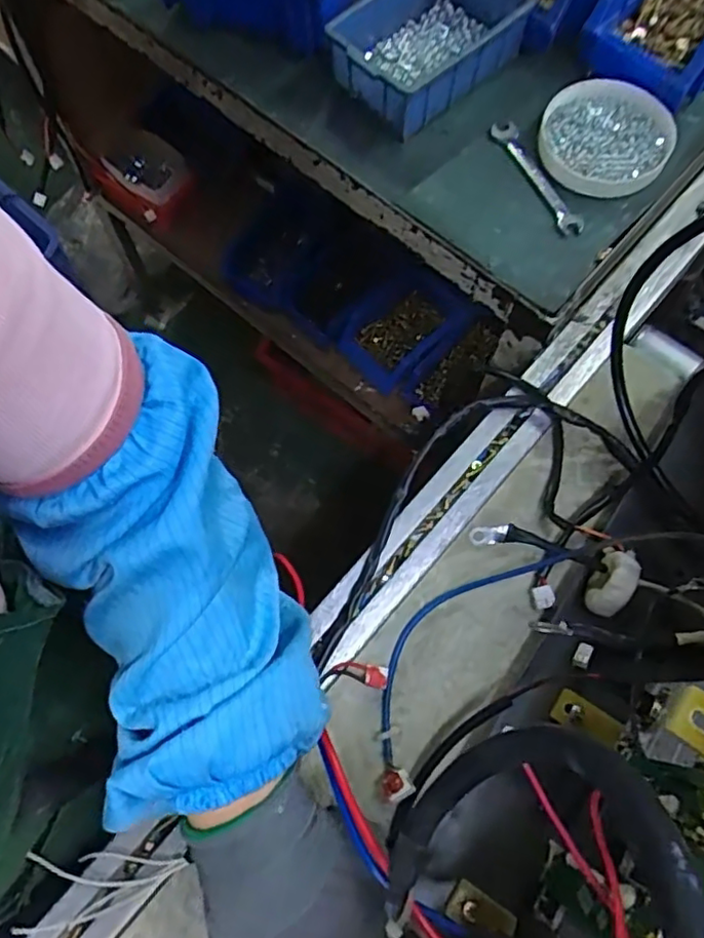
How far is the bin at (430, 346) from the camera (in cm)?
92.7
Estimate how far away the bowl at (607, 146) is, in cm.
55.4
